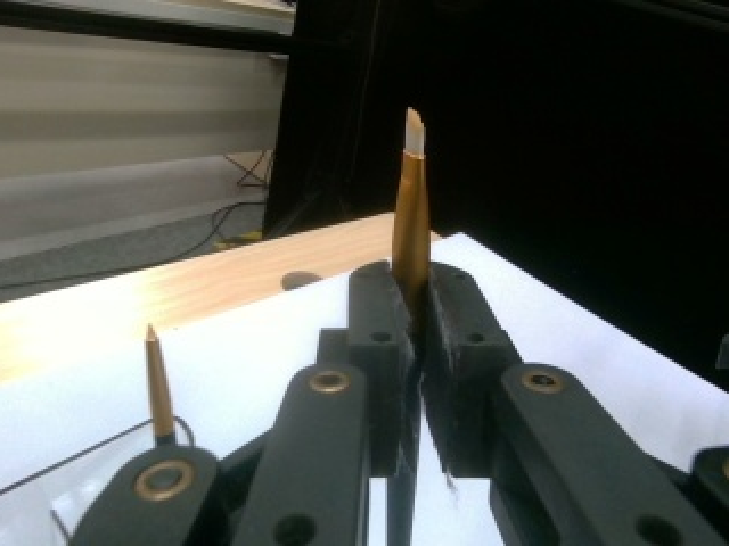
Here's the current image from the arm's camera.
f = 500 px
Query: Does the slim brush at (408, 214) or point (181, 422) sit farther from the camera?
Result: Point (181, 422) sits farther back.
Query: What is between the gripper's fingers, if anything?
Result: A slim brush-like object
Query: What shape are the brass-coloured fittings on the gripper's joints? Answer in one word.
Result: Round
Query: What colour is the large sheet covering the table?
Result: The sheet is white.
